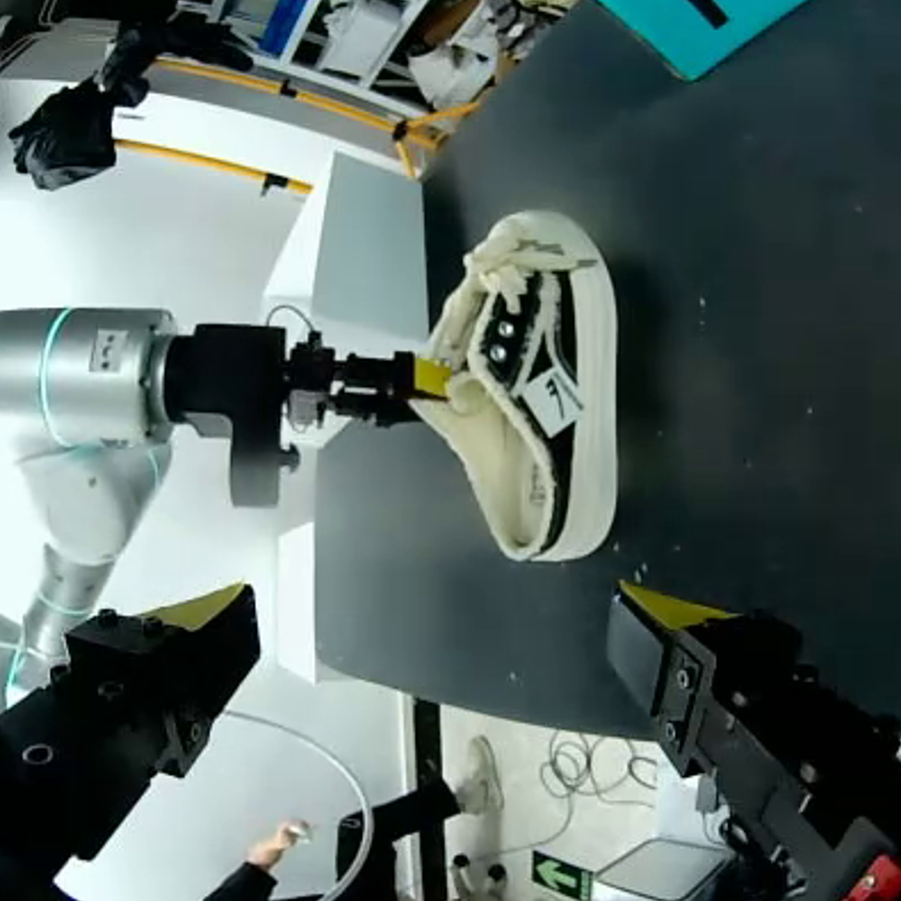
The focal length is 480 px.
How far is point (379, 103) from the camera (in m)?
2.112
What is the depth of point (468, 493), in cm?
42.7
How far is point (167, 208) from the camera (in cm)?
159.6
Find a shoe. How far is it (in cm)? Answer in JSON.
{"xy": [528, 327], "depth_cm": 28.2}
